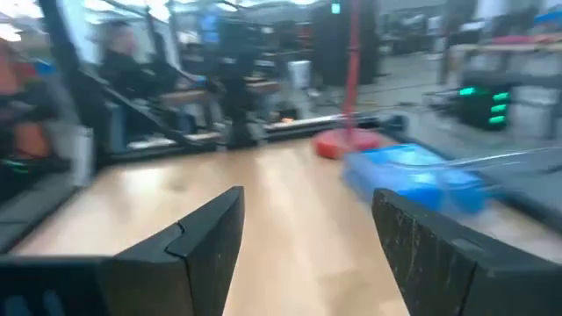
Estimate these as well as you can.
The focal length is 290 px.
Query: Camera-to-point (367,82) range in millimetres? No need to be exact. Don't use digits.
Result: five thousand forty millimetres
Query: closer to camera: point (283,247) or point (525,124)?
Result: point (283,247)
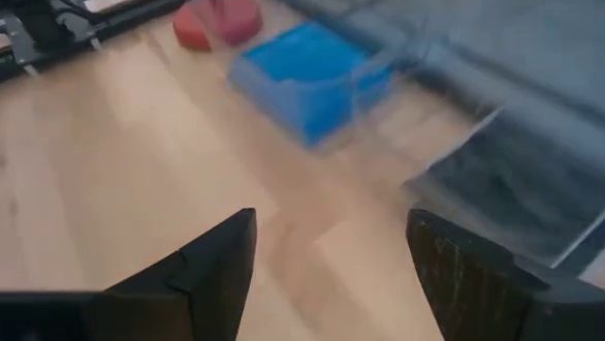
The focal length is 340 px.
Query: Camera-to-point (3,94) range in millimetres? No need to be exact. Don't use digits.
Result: five hundred four millimetres
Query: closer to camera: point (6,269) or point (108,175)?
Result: point (6,269)
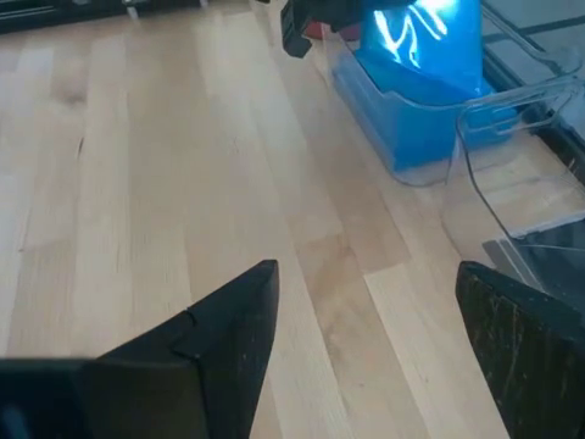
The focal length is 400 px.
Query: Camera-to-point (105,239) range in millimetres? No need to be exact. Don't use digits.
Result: three hundred seventy-one millimetres
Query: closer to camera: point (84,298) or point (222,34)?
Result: point (84,298)
